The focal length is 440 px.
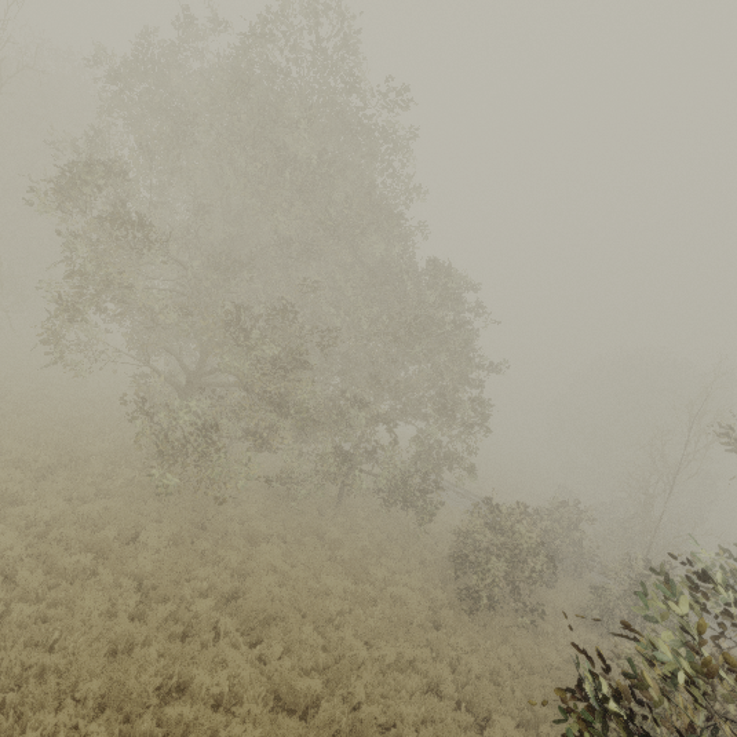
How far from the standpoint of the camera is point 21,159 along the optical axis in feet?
78.7

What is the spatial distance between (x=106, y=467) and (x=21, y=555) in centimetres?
524

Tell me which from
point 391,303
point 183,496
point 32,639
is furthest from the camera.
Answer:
point 391,303

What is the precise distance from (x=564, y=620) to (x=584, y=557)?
559 cm

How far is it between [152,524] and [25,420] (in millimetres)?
7555

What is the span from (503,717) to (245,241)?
52.5 feet

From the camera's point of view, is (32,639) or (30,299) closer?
(32,639)

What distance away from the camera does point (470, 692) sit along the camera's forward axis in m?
11.0

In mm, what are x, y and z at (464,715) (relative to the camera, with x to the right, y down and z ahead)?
(2122, 7667, 10292)

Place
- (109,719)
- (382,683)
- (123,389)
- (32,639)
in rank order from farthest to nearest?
(123,389)
(382,683)
(32,639)
(109,719)

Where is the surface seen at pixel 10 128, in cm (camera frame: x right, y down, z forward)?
(-2007, -1346, 2338)

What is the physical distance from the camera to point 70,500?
503 inches

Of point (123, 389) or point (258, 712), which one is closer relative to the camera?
point (258, 712)

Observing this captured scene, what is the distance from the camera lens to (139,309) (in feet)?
45.7

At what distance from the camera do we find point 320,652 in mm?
10132

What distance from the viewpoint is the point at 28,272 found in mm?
26899

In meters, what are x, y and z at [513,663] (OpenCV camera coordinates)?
(3.92, 7.99, 12.60)

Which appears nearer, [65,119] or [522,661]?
[522,661]

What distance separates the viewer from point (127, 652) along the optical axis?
867 centimetres
